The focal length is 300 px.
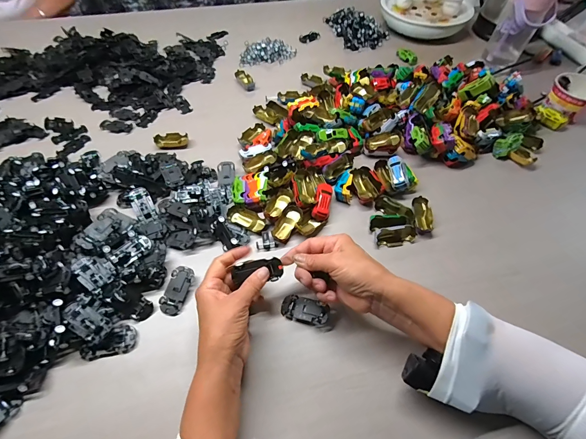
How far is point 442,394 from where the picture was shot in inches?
12.30

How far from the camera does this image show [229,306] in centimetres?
32.6

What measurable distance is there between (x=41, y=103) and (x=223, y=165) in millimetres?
472

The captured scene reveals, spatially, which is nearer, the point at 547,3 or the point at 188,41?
the point at 547,3

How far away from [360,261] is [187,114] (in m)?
0.521

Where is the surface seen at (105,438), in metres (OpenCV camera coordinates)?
(-0.209, 0.245, 0.335)

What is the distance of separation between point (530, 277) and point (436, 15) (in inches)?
29.19

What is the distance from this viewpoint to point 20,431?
1.110ft

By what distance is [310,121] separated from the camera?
59.4cm

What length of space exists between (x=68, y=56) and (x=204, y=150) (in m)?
0.465

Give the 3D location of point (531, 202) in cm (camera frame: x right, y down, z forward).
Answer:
(44.5, -3.2, 55.9)

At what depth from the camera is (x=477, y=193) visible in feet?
1.890

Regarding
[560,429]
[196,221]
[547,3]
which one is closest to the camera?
[560,429]

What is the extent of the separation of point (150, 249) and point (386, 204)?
38.6cm

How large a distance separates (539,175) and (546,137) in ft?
0.302

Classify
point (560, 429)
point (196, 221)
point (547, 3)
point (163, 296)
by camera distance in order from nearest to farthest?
point (560, 429), point (163, 296), point (196, 221), point (547, 3)

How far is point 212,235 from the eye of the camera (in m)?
0.464

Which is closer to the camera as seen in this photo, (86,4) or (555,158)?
(555,158)

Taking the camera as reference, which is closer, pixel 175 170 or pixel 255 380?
pixel 255 380

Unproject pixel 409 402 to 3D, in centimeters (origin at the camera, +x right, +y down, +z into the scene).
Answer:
(13.6, 21.4, 35.1)

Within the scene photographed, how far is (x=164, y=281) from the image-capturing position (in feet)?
1.419

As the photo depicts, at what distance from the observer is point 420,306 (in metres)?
0.324

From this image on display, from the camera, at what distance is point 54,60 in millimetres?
715
